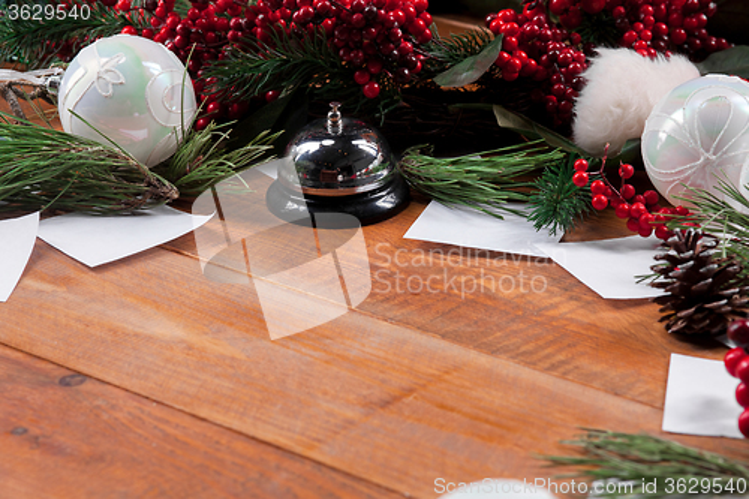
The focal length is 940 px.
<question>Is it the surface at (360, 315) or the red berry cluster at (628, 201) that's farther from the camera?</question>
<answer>Farther: the red berry cluster at (628, 201)</answer>
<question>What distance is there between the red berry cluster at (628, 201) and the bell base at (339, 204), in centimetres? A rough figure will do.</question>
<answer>roughly 18 centimetres</answer>
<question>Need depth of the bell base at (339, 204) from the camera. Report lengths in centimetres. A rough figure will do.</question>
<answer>About 57 centimetres from the camera.</answer>
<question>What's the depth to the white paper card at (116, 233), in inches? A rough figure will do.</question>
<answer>Close to 22 inches.</answer>
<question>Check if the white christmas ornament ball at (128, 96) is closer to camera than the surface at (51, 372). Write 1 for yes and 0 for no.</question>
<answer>0</answer>
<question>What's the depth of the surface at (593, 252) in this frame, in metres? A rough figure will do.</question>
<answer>It's 0.54 metres away.</answer>
